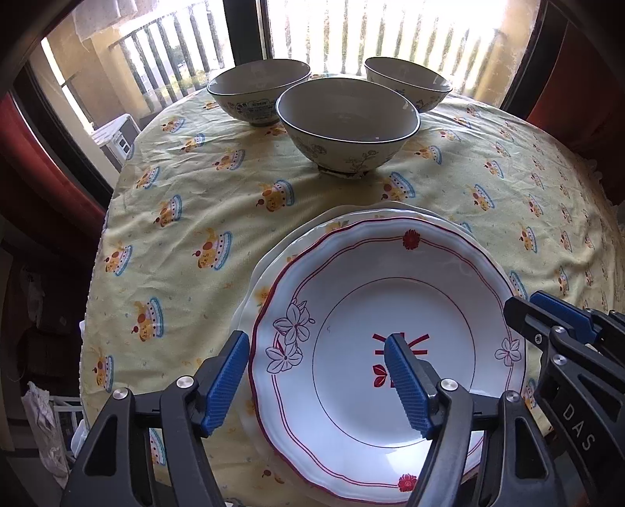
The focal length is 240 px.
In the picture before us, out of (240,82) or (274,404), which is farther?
(240,82)

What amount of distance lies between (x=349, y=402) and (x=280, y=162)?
0.227 meters

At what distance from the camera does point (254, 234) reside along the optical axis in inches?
7.86

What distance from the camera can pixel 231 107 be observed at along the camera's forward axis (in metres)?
0.206

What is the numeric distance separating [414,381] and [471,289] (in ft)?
0.325

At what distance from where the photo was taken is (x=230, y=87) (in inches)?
8.95

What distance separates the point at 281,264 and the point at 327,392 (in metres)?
0.083

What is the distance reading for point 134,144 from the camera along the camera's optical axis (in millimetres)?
238

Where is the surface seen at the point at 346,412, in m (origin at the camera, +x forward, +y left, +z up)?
(0.126, -0.019, -0.084)

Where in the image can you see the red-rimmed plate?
[350, 280]

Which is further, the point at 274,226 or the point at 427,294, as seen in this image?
the point at 274,226

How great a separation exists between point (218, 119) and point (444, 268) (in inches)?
13.29

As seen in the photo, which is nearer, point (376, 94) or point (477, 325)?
point (477, 325)

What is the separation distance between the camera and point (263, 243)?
196 millimetres

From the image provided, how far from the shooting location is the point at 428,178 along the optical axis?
223 millimetres

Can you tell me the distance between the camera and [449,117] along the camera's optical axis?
285mm

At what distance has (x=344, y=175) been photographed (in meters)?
0.219

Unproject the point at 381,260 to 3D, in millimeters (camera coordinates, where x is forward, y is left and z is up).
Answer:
(149, -42, 8)
